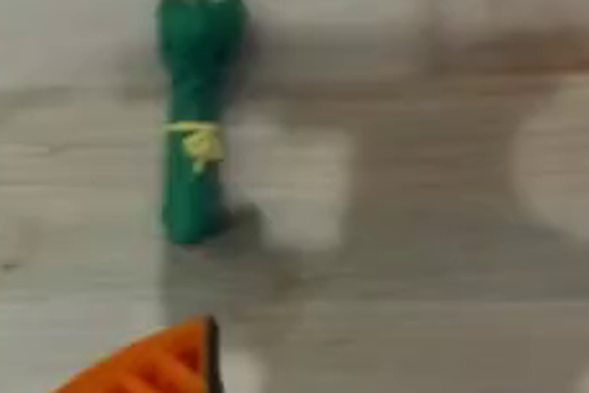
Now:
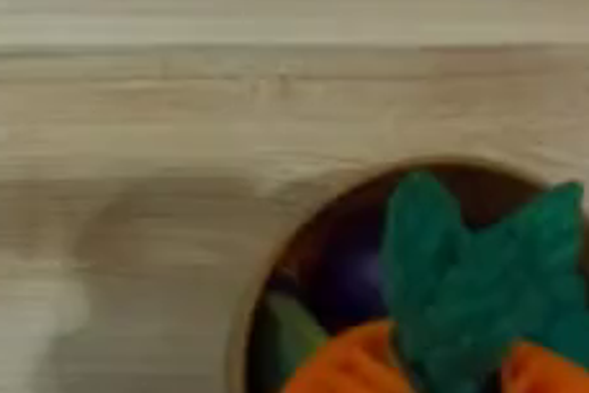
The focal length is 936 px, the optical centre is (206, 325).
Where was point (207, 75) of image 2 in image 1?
out of view
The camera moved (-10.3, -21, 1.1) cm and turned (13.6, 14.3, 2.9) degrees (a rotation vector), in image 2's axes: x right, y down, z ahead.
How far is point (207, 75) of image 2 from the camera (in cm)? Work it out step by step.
Same point in image 1: out of view, so can't triangulate
Estimated depth ≈ 39.3 cm
